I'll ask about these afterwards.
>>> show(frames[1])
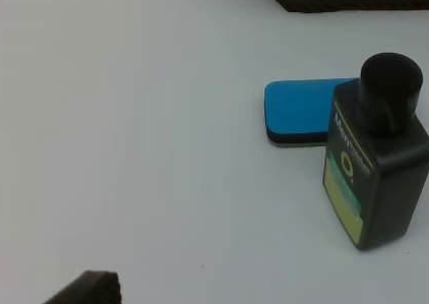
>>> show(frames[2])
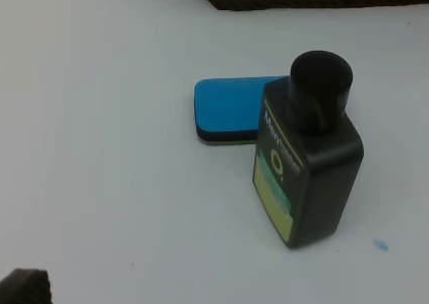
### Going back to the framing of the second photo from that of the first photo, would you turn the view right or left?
right

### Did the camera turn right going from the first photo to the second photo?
yes

